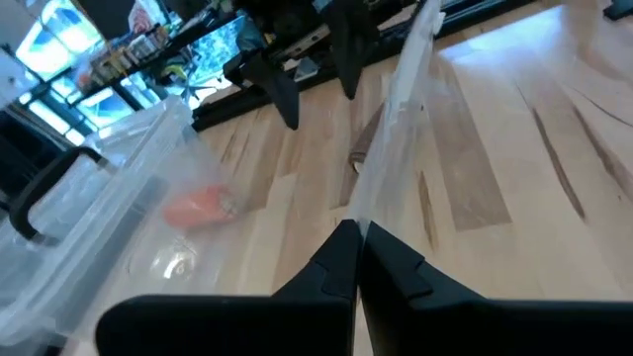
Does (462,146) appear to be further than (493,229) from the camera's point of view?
Yes

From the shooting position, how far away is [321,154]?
0.441m

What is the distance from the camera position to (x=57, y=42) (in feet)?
11.447

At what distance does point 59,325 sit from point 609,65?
537 millimetres

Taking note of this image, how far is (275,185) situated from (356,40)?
228 mm

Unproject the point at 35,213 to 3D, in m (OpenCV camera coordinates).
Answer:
(-0.257, 0.029, 0.286)

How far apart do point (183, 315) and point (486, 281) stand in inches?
9.97

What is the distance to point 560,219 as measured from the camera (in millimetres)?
243

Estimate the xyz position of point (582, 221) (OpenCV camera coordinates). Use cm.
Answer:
(19.6, 2.9, 23.6)

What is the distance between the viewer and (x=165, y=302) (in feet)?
0.119

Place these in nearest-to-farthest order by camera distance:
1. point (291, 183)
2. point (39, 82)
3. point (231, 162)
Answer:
point (291, 183) < point (231, 162) < point (39, 82)

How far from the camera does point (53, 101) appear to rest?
153.47 inches

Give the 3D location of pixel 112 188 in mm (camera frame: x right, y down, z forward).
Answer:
(-173, 6, 265)

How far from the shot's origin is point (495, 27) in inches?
18.14

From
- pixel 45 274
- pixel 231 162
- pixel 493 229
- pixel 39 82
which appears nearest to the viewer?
pixel 45 274

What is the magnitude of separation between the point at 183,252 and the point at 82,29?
416.5 centimetres

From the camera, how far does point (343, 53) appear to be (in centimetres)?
26.3

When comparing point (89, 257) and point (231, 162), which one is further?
point (231, 162)

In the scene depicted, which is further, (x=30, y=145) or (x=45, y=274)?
(x=30, y=145)

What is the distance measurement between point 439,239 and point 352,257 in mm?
226

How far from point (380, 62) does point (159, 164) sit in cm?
39.7

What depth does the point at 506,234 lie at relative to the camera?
0.833ft

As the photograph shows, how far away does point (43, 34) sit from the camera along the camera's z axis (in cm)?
344.8
